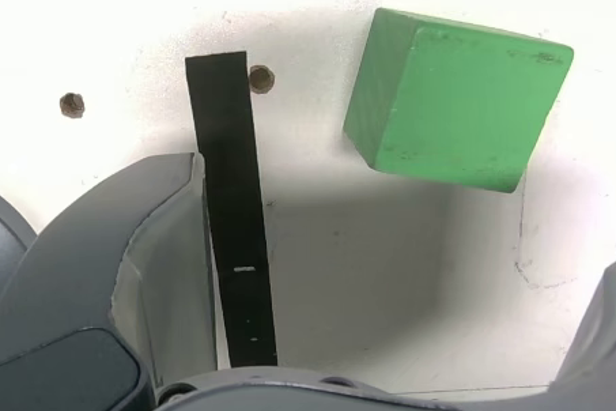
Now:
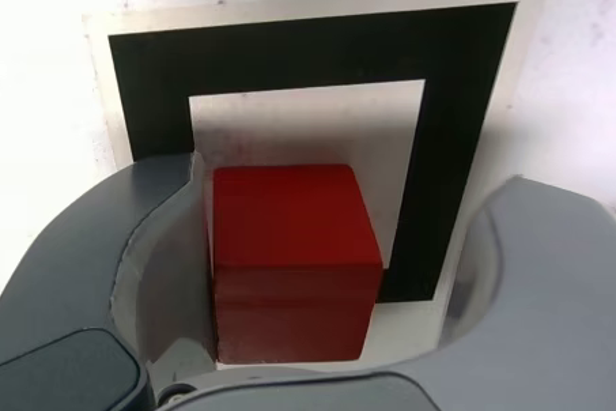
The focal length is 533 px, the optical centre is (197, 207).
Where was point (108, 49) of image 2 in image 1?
out of view
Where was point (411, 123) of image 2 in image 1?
out of view
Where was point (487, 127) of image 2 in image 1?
out of view
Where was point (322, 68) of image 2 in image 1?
out of view
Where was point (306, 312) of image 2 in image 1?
out of view
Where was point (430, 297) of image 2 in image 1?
out of view
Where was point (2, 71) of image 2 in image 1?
out of view
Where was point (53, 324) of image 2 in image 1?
on the gripper
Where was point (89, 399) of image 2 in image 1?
on the gripper
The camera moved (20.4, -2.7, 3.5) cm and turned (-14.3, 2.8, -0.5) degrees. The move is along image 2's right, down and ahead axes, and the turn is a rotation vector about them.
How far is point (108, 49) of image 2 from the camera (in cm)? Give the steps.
Match in image 1: out of view, so can't triangulate
Depth ≈ 13.3 cm
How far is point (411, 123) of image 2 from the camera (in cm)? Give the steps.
Match in image 1: out of view, so can't triangulate
Depth ≈ 14.5 cm
